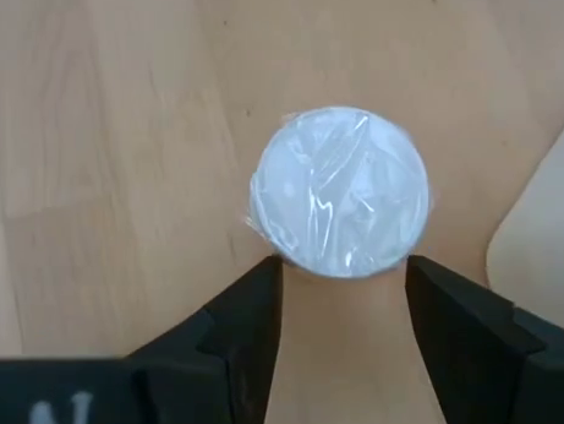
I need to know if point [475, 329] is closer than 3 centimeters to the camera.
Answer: No
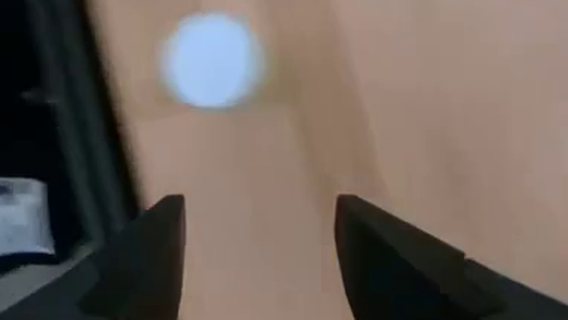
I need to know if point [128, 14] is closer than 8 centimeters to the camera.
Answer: No
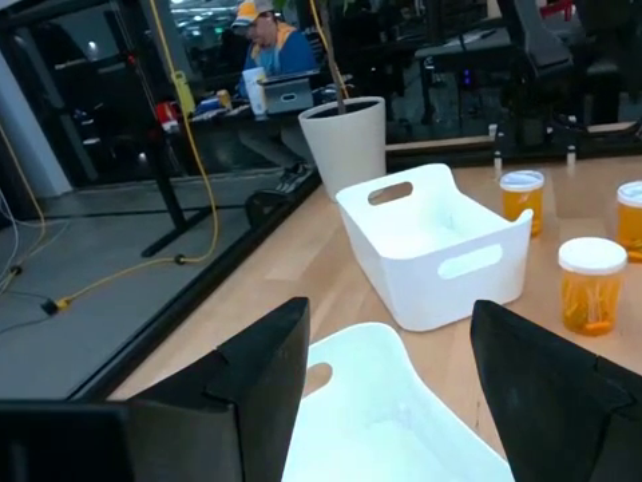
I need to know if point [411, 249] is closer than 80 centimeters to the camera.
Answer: Yes
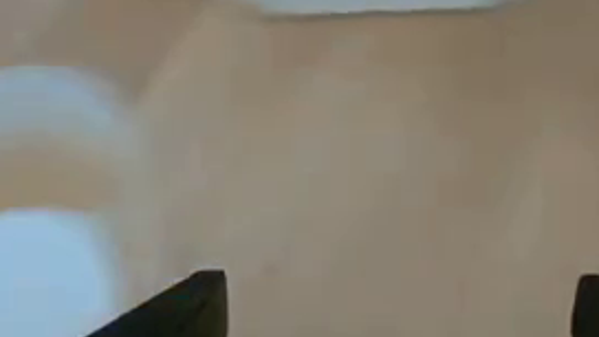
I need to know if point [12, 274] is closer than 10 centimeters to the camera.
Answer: No
